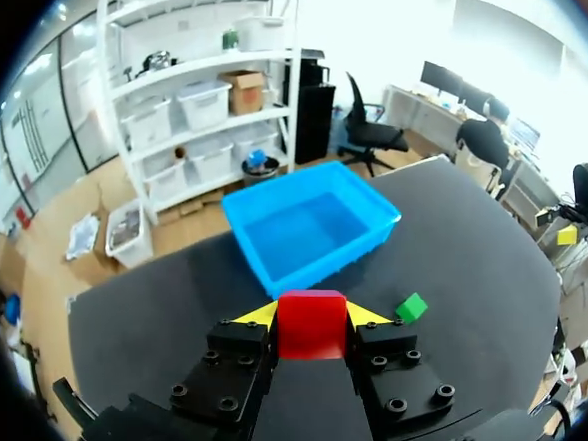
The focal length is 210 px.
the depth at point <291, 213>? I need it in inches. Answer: It's about 15.1 inches away.
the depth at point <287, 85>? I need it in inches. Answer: It's about 57.2 inches away.
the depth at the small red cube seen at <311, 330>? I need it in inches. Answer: It's about 3.6 inches away.
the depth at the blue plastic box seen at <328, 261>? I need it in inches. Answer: It's about 9.7 inches away.
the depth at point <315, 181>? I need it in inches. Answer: It's about 15.2 inches away.
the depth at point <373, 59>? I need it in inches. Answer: It's about 67.3 inches away.
